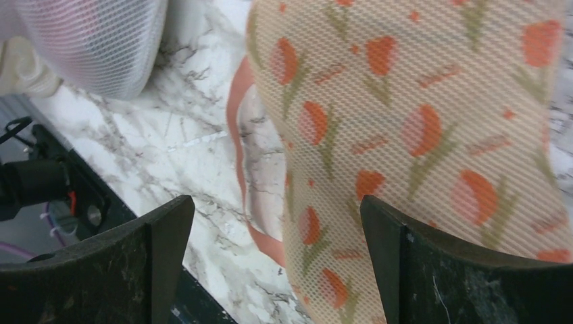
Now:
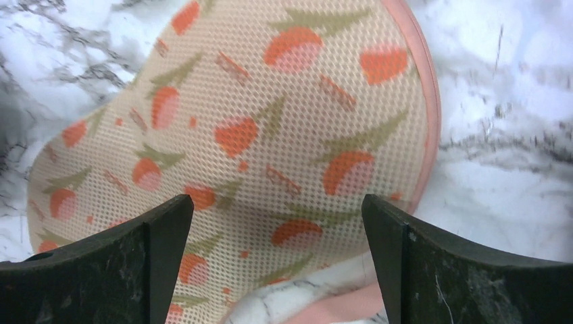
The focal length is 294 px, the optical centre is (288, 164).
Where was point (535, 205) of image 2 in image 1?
out of view
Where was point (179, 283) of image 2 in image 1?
[335, 227]
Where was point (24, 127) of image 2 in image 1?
[198, 32]
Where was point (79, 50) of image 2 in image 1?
out of view
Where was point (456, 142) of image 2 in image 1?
out of view
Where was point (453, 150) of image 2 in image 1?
out of view
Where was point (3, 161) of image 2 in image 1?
[168, 58]
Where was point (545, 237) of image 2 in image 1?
out of view
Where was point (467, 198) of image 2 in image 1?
out of view
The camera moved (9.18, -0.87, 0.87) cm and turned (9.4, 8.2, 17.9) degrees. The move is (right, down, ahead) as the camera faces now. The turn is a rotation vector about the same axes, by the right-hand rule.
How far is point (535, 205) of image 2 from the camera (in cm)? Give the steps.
Match in image 1: out of view, so can't triangulate
Depth by eye ~ 16.0 cm
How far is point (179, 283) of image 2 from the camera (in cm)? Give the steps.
Match in image 1: (335, 227)
Lens distortion: small
With the camera's turn undone = (335, 227) rotated by (-9.4, -8.2, -17.9) degrees = (319, 266)
Parallax in x = 319 - 179 = 140 px
Pixels from centre = 319 - 288 = 31 px
Depth = (focal length * move right - pixels from centre * move ahead) / parallax = (294 * 9.18 - 31 * 0.87) / 140 = (2698.92 - 26.97) / 140 = 2671.95 / 140 = 19.1 cm
